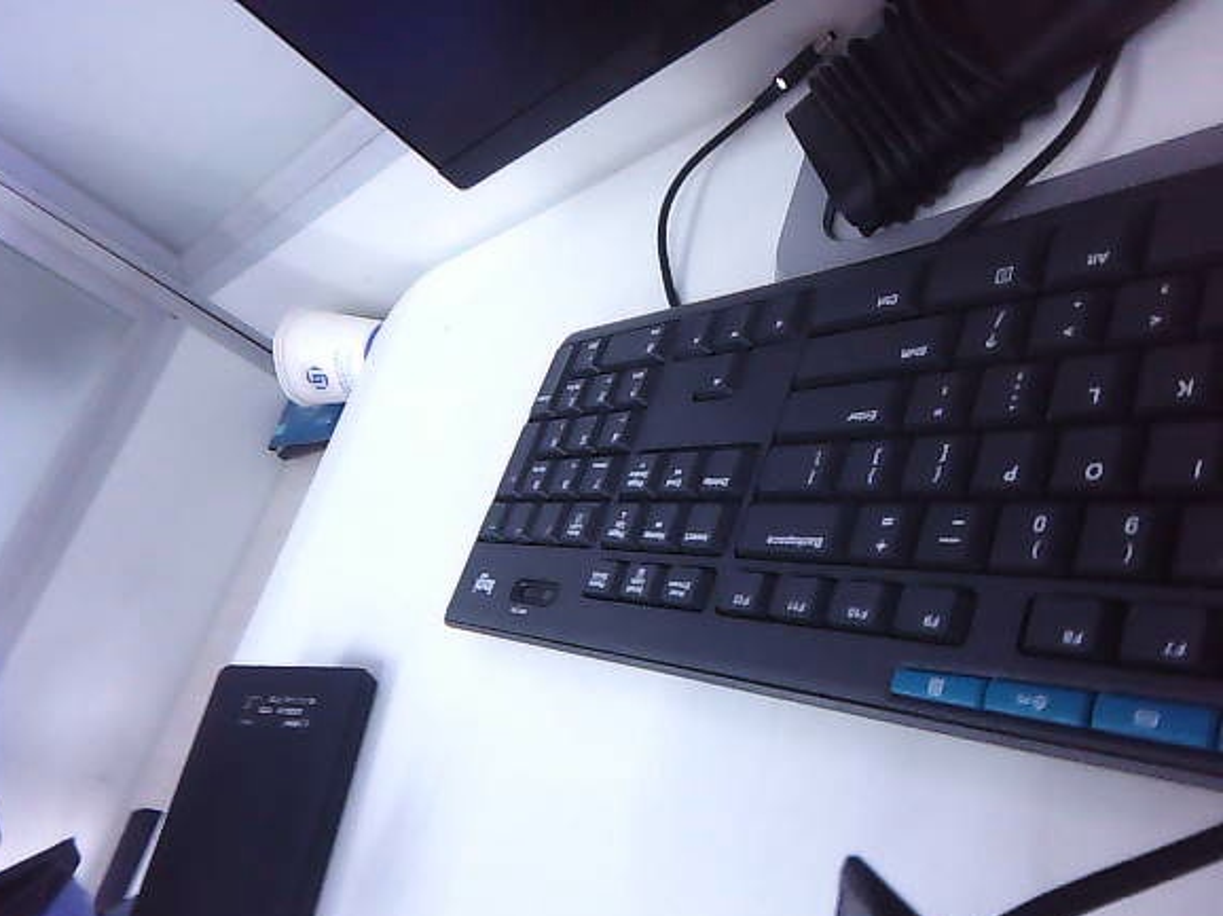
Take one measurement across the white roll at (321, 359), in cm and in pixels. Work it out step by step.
Real span ~ 6.7 cm
Opposite edges: (314, 404), (329, 314)
Span in the image = sqrt((329 - 314)**2 + (404 - 314)**2) = 91 px
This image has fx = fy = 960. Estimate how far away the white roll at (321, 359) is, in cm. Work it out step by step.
Distance = focal length * real span / span in the image = 960 * 6.7 / 91 = 70.7 cm
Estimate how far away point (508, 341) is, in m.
0.514
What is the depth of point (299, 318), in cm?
71.6
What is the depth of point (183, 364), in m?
0.801
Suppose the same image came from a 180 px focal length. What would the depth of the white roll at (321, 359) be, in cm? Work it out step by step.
Distance = focal length * real span / span in the image = 180 * 6.7 / 91 = 13.3 cm
